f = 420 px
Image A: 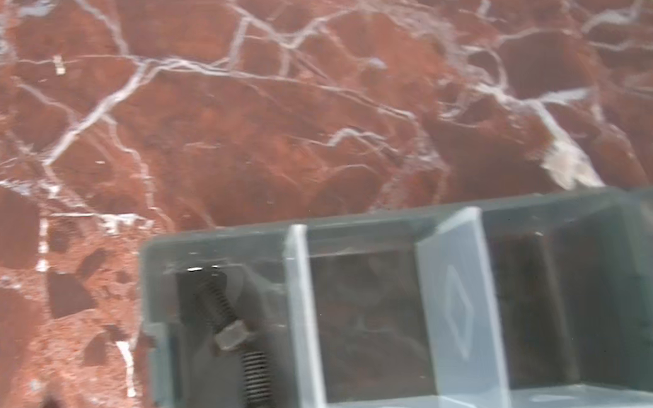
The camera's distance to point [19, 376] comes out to 0.181 m.
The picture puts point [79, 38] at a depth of 0.235 m.
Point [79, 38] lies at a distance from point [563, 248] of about 0.277 m.
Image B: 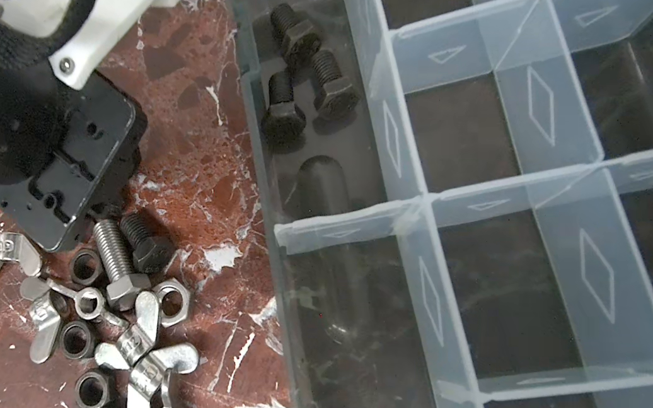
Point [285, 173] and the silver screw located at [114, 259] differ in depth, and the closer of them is the silver screw located at [114, 259].
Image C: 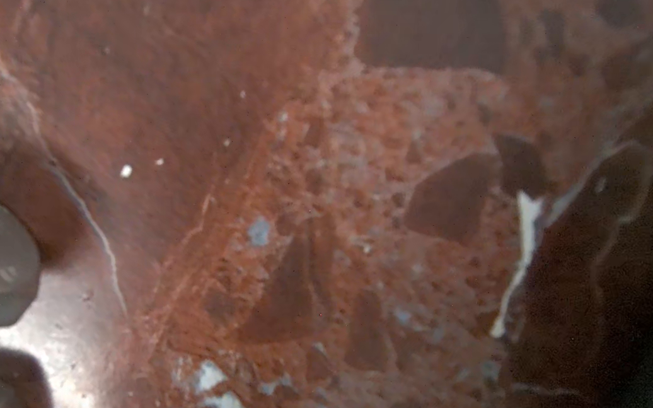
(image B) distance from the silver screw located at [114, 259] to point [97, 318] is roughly 0.033 m
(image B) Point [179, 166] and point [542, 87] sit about 0.182 m from each other.
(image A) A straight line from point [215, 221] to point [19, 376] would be 0.129 m long.
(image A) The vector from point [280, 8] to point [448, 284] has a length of 0.169 m.
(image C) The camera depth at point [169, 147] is 0.075 m.
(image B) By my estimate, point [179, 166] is 0.254 m from the camera.
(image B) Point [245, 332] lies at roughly 0.228 m from the camera.
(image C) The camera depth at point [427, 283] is 0.092 m.
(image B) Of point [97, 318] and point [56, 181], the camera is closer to point [56, 181].
